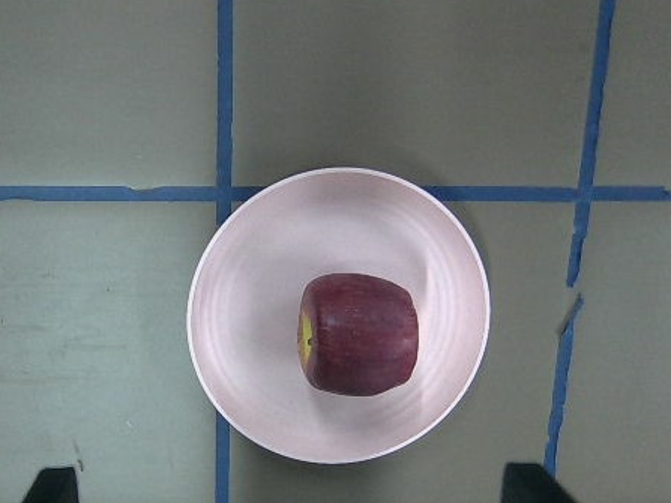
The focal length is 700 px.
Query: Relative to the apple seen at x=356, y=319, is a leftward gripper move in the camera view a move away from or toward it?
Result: away from
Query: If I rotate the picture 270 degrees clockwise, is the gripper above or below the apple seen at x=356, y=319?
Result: below
